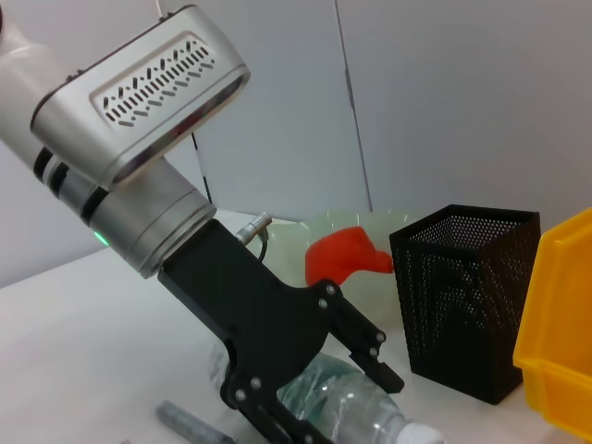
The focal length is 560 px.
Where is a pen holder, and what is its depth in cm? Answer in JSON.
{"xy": [462, 296], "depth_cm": 35.3}
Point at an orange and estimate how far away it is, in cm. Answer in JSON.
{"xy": [344, 256], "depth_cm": 54.0}
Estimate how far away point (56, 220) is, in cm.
88.6
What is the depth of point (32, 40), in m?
0.833
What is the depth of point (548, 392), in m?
0.295
